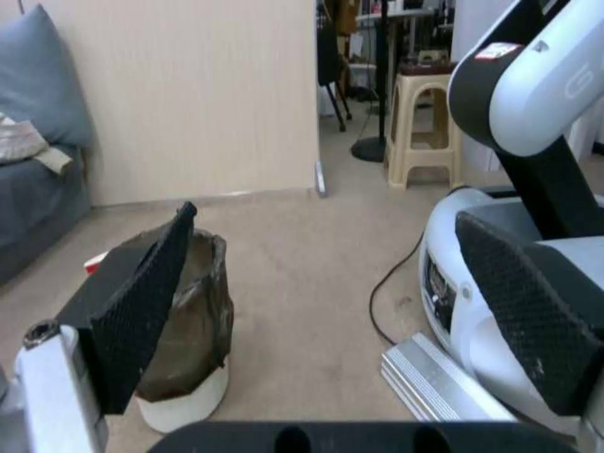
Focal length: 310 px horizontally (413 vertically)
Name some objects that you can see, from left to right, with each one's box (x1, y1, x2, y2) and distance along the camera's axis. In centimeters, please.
- blue-gray pillow: [0, 5, 92, 147], 130.1 cm
- gray sofa: [0, 6, 92, 284], 130.1 cm
- trash bin: [135, 230, 233, 433], 58.3 cm
- beige plastic stool: [384, 64, 461, 189], 156.1 cm

